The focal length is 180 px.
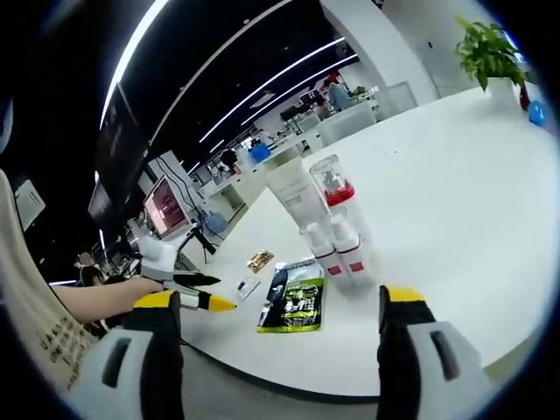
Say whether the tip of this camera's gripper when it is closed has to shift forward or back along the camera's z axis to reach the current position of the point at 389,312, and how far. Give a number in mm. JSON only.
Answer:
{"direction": "back", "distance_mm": 59}

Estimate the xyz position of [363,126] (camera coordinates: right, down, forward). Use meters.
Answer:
(0.566, -0.553, 1.038)

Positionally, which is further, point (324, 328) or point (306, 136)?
point (306, 136)

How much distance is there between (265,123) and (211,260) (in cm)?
534.3

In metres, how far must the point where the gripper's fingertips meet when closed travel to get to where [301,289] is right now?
0.177

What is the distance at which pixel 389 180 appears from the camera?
0.383 meters

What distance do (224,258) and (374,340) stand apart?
0.535 m

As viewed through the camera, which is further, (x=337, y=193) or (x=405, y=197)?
(x=405, y=197)

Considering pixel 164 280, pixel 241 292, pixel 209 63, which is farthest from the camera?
pixel 209 63

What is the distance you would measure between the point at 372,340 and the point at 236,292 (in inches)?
12.34

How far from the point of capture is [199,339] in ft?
0.983

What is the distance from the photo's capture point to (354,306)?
202 mm

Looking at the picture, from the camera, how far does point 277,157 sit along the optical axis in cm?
298.1

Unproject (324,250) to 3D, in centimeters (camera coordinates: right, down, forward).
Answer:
(5.3, 4.7, 20.3)

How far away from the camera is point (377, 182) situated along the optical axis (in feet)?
1.353

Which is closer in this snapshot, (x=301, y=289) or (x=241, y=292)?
(x=301, y=289)

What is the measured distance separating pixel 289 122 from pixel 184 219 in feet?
15.240

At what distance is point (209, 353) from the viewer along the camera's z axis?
0.819 ft

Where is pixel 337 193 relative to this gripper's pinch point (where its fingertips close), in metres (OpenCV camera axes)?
(0.058, -0.074, 0.081)

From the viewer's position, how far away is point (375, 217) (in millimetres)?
320

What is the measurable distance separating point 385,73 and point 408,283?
2.609 metres

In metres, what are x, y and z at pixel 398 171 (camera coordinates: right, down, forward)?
(0.304, -0.096, 0.386)

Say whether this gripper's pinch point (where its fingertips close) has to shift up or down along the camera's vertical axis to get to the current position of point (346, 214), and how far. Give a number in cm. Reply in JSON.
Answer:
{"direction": "up", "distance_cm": 5.0}

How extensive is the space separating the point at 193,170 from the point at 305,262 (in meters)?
5.246

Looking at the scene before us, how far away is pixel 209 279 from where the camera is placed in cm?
38.6

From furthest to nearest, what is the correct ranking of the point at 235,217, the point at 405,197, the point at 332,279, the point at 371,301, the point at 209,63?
the point at 235,217, the point at 209,63, the point at 405,197, the point at 332,279, the point at 371,301

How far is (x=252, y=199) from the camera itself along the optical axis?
309.9 centimetres
